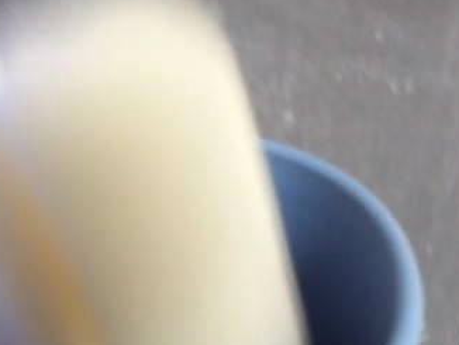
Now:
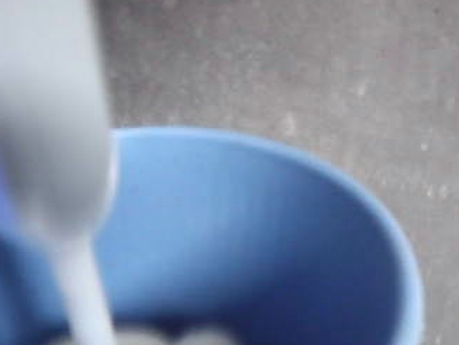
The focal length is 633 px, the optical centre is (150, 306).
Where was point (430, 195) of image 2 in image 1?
[394, 89]
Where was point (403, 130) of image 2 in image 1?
[351, 18]
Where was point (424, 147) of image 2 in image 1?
[379, 36]
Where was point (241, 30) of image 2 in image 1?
out of view
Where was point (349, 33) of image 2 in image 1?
out of view
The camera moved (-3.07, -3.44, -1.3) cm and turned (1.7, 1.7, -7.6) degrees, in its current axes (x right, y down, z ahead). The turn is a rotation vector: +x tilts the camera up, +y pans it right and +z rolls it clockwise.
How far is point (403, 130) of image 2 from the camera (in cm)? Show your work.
Match in image 1: (351, 18)
Lens distortion: small
With the camera's turn undone = (351, 18) rotated by (-1.7, -1.7, 7.6) degrees = (362, 70)
Parallax in y = 70 - 130 = -60 px
Pixels from centre = 70 - 306 = -236 px
Depth = (focal length * move down - pixels from centre * move ahead) / parallax = (633 * (-3.44) - (-236) * (-1.3)) / (-60) = (-2177.52 - 306.8) / (-60) = -2484.32 / (-60) = 41.4 cm
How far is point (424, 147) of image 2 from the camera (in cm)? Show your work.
Match in image 1: (379, 36)
Lens distortion: small
With the camera's turn undone = (379, 36) rotated by (-1.7, -1.7, 7.6) degrees = (387, 91)
Parallax in y = 91 - 147 = -56 px
Pixels from centre = 91 - 306 = -215 px
Depth = (focal length * move down - pixels from centre * move ahead) / parallax = (633 * (-3.44) - (-215) * (-1.3)) / (-56) = (-2177.52 - 279.5) / (-56) = -2457.02 / (-56) = 43.9 cm
